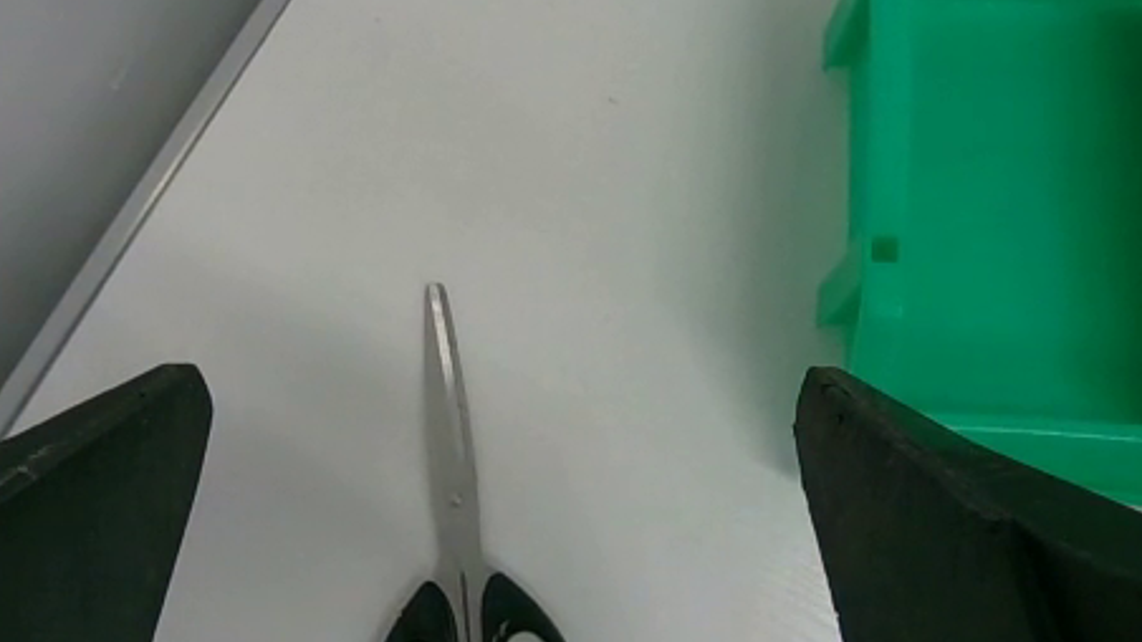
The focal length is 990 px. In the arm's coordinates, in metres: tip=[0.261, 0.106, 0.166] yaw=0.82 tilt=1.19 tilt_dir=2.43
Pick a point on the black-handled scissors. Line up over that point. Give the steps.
Black-handled scissors: pixel (468, 610)
Going straight down, the gripper lands at: (571, 485)
Error right in the image ≈ -0.031 m
Error up in the image ≈ -0.037 m
Image right, in the arm's axes = (cos(yaw), sin(yaw)) = (cos(0.82), sin(0.82)) = (0.682, 0.731)
Image up, in the arm's axes = (-sin(yaw), cos(yaw)) = (-0.731, 0.682)
Move = error right × image right + error up × image up = -0.031 × (0.682, 0.731) + (-0.037) × (-0.731, 0.682) = (0.006, -0.048) m
Goal = tip + move = (0.261, 0.106) + (0.006, -0.048) = (0.267, 0.058) m
Distance to move = √(0.006² + (-0.048)²) = 0.048 m
Already lined up (within 0.02 m)? 0.048 ≥ 0.02, so no
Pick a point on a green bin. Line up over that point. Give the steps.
Green bin: pixel (1080, 34)
Going straight down, the gripper lands at: (571, 485)
Error right in the image ≈ 0.171 m
Error up in the image ≈ 0.143 m
Image right, in the arm's axes = (cos(yaw), sin(yaw)) = (cos(0.82), sin(0.82)) = (0.682, 0.731)
Image up, in the arm's axes = (-sin(yaw), cos(yaw)) = (-0.731, 0.682)
Move = error right × image right + error up × image up = 0.171 × (0.682, 0.731) + 0.143 × (-0.731, 0.682) = (0.012, 0.223) m
Goal = tip + move = (0.261, 0.106) + (0.012, 0.223) = (0.273, 0.329) m
Distance to move = √(0.012² + 0.223²) = 0.223 m
Already lined up (within 0.02 m)? 0.223 ≥ 0.02, so no
